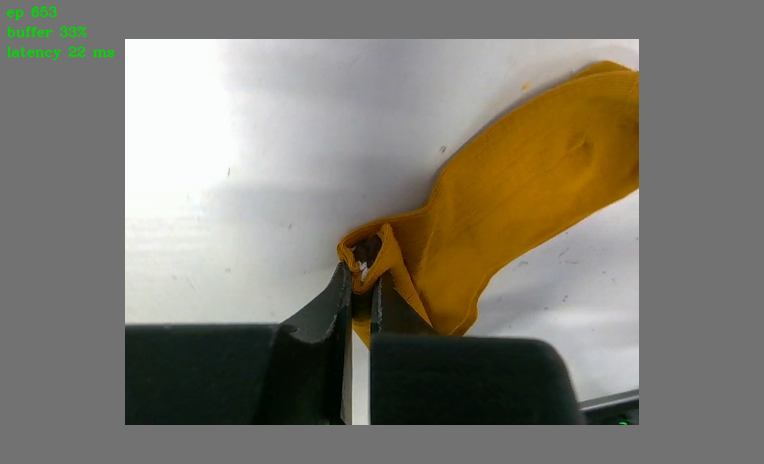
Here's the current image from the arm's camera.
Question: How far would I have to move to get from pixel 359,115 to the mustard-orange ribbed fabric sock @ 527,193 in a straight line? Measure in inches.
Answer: About 3.7 inches

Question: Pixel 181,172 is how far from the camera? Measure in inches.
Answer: About 4.5 inches

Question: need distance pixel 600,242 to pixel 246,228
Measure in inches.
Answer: About 8.6 inches

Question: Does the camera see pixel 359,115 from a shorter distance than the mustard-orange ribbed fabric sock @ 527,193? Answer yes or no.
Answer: Yes

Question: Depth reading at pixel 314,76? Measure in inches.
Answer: About 4.3 inches

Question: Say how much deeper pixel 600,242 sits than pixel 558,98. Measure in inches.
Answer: About 3.1 inches

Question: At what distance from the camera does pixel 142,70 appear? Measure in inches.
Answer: About 3.8 inches

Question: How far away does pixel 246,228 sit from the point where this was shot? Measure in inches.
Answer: About 5.3 inches

